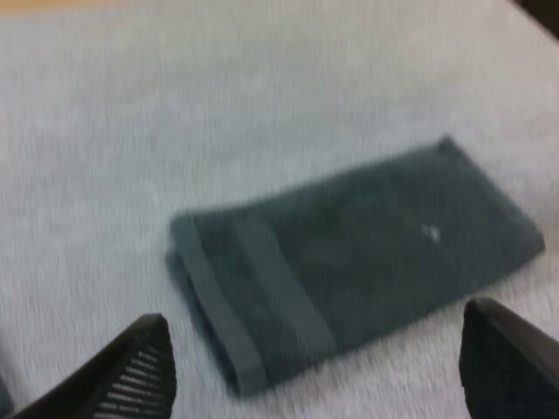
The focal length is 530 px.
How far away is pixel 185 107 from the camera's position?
38.3cm

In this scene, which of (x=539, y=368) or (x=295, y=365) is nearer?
(x=539, y=368)

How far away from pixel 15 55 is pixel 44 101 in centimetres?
5.1

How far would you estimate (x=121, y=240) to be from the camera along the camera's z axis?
12.51 inches

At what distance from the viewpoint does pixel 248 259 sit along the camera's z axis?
0.324 metres

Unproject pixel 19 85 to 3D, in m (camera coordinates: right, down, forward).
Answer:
(-0.187, -0.092, 0.369)

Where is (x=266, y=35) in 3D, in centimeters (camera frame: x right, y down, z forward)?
(-2.0, -15.2, 44.0)

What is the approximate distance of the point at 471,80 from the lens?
0.450m

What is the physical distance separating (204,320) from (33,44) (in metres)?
0.250

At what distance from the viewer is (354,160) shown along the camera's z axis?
38.2 cm

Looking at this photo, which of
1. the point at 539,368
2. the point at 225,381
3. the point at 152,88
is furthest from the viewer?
the point at 152,88

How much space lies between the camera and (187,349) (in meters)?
0.288

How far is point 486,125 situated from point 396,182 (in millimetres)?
104

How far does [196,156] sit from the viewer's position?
1.184ft

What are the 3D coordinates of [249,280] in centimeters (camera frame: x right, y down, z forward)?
(-2.5, 3.7, 31.7)

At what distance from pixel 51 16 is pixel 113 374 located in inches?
16.16

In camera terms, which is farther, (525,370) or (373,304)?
(373,304)

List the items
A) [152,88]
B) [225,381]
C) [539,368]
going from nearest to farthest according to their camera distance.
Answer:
[539,368] → [225,381] → [152,88]

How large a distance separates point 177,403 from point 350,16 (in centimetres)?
35.5

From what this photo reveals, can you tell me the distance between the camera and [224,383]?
282 mm

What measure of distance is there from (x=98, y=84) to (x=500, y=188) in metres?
0.299

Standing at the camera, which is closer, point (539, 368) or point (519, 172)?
point (539, 368)

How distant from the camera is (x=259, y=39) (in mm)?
435
